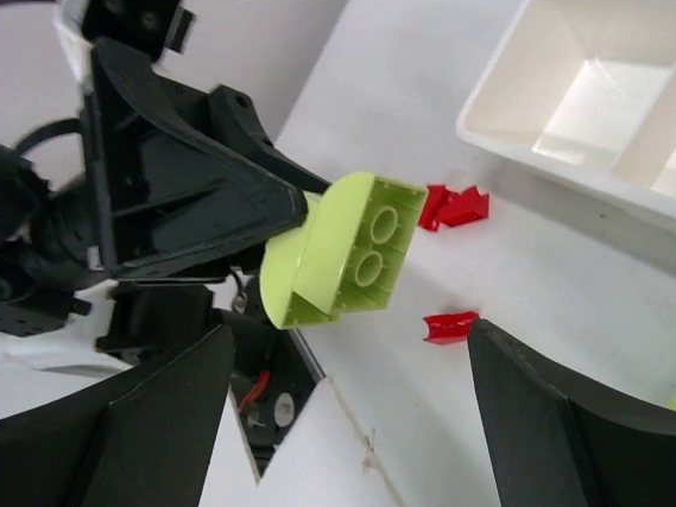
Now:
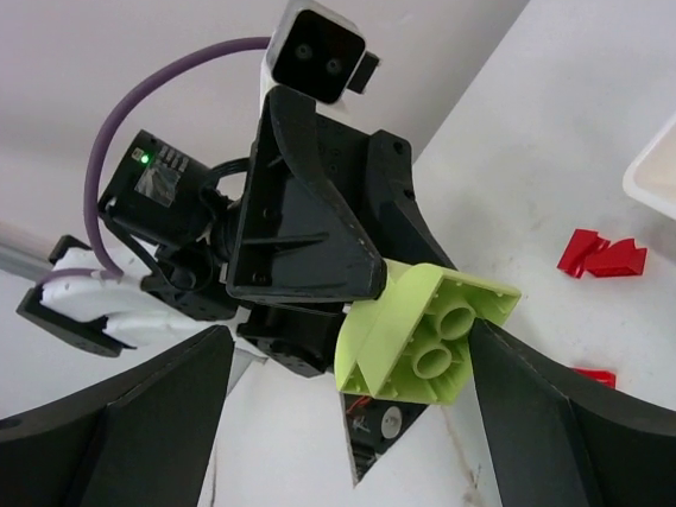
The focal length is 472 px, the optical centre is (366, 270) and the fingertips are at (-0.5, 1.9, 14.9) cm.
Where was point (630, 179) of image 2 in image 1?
[462, 126]
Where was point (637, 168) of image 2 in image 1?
[466, 114]
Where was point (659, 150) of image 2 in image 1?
[483, 95]
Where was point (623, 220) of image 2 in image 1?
[465, 171]
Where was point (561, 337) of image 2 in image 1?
[429, 288]
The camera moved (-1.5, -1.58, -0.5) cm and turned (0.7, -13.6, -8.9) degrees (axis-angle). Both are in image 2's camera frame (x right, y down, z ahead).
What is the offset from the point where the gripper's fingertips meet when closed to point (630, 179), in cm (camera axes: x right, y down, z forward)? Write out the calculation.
Match in image 1: (462, 126)
Lens distortion: small
Without the rotation = (462, 126) rotated by (-0.7, 13.6, 8.9) degrees = (609, 147)
Parallax in y = 147 - 179 = -32 px
Pixels from centre = 147 - 270 = -123 px
Depth = (focal length * move down - pixels from centre * move ahead) / parallax = (472 * (-1.58) - (-123) * (-0.5)) / (-32) = (-745.76 - 61.5) / (-32) = -807.26 / (-32) = 25.2 cm
Right of the camera: about 14.3 cm
Down from the camera: about -4.9 cm
Offset = (right, down, depth) - fingertips = (14.3, -4.9, 25.2) - (-0.5, 1.9, 14.9) = (14.8, -6.8, 10.3) cm
Between the fingers? no
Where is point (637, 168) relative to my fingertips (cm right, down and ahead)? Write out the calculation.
Match in image 1: (466, 114)
Lens distortion: small
Without the rotation = (466, 114) rotated by (-0.7, 13.6, 8.9) degrees = (616, 135)
Parallax in y = 135 - 168 = -33 px
Pixels from centre = 135 - 270 = -135 px
Depth = (focal length * move down - pixels from centre * move ahead) / parallax = (472 * (-1.58) - (-135) * (-0.5)) / (-33) = (-745.76 - 67.5) / (-33) = -813.26 / (-33) = 24.6 cm
Right of the camera: about 14.3 cm
Down from the camera: about -5.4 cm
Offset = (right, down, depth) - fingertips = (14.3, -5.4, 24.6) - (-0.5, 1.9, 14.9) = (14.8, -7.3, 9.7) cm
Between the fingers? no
